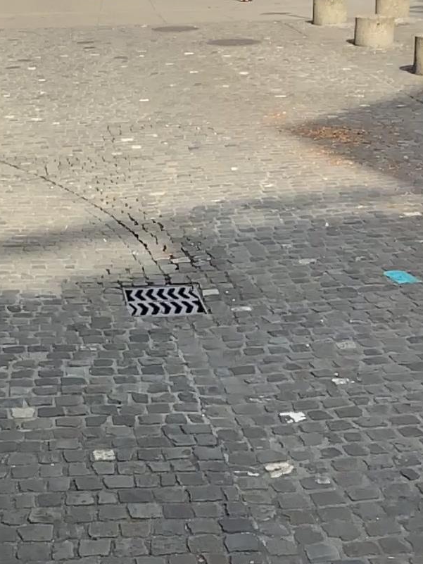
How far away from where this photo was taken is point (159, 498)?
353 centimetres

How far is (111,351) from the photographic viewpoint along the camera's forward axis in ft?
15.8

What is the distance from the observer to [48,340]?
4924 millimetres

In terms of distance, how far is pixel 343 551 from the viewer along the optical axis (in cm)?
323

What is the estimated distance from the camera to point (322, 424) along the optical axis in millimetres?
4101

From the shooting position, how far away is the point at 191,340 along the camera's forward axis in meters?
4.98

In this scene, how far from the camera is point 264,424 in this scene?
410cm
